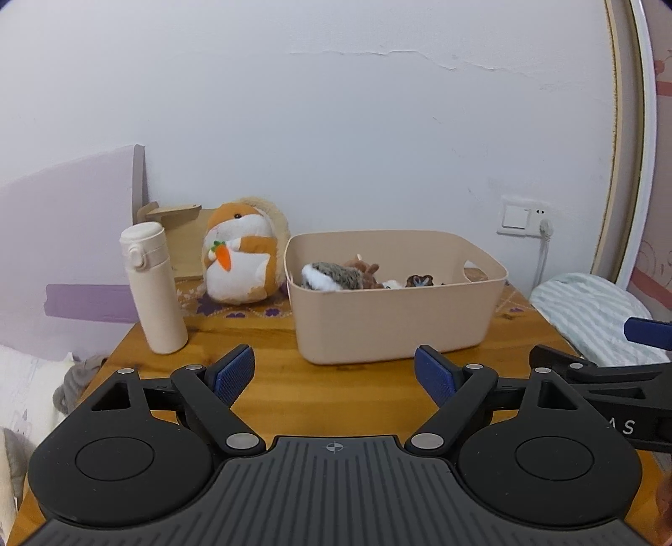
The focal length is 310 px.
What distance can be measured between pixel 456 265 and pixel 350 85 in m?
0.394

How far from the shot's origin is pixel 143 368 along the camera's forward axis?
0.367 meters

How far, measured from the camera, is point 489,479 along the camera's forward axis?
0.045m

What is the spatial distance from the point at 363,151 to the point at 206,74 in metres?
0.364

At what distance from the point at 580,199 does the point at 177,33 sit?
3.409 feet

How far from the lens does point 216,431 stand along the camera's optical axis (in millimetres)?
63

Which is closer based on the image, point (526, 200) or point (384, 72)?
point (384, 72)

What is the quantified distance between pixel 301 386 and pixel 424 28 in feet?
2.223

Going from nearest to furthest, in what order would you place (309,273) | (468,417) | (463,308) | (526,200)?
(468,417) → (309,273) → (463,308) → (526,200)

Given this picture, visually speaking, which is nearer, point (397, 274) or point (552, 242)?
point (397, 274)

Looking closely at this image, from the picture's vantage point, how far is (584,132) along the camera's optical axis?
0.545 m

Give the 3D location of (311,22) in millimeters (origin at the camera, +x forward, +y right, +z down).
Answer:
(464, -45, -493)

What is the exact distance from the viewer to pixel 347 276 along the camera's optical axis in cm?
35.4

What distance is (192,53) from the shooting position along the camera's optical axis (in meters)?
0.474

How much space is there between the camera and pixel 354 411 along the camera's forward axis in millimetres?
330

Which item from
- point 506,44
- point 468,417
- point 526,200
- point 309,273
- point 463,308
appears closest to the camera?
point 468,417

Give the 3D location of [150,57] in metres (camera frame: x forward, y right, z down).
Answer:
(0.463, -0.395, -0.469)

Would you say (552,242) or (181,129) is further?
(552,242)

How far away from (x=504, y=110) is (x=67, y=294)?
1108 mm

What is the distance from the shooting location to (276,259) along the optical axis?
0.497m

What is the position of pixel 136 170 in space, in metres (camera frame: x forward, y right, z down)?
(0.536, -0.414, -0.219)

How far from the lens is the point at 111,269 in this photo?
0.562 m

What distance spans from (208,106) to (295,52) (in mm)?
203
